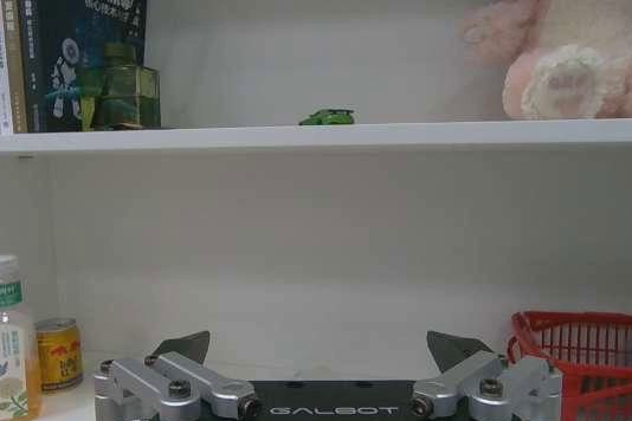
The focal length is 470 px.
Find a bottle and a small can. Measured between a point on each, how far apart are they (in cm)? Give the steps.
Bottle: at (8, 343), depth ≈ 54.6 cm
Small can: at (59, 353), depth ≈ 63.1 cm
Offset in the image plane ≈ 3.7 cm
Depth offset = 63.1 − 54.6 = 8.5 cm
Straight-line distance = √(offset in the image plane² + depth offset²) = √(3.7² + 8.5²) = 9.3 cm
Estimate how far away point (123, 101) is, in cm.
57.7
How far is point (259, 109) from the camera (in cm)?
67.0
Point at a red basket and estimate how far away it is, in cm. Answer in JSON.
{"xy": [603, 387], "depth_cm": 44.9}
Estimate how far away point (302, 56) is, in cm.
64.6
